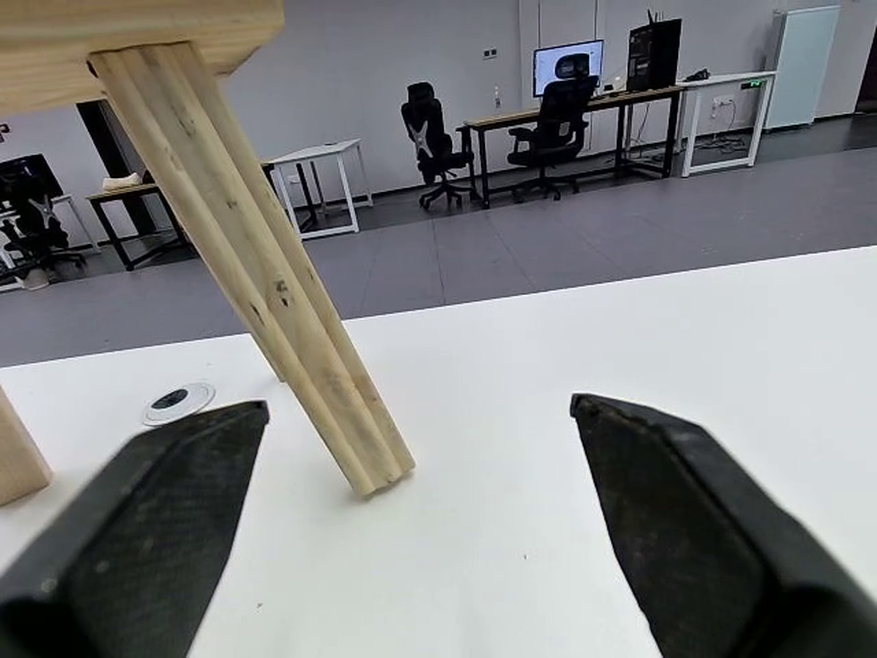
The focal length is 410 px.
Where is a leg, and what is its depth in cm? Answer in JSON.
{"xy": [166, 96], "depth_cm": 14.8}
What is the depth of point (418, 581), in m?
0.177
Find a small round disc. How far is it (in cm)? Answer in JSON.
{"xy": [189, 398], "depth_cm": 33.4}
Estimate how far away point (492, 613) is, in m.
0.161
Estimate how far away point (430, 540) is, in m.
0.191
